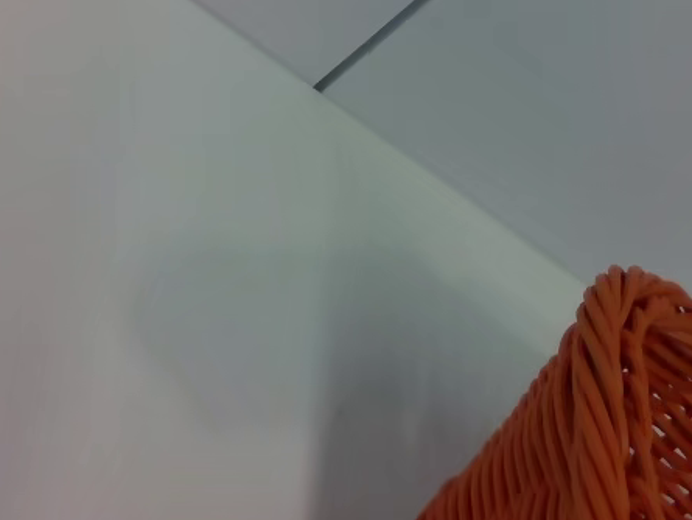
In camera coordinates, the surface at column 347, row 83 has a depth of 39.8 centimetres.
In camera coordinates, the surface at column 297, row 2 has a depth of 36.5 centimetres.
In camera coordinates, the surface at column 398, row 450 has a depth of 33.1 centimetres.
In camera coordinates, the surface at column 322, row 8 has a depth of 36.7 centimetres.
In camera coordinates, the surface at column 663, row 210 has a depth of 44.5 centimetres.
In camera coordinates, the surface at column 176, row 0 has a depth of 36.1 centimetres.
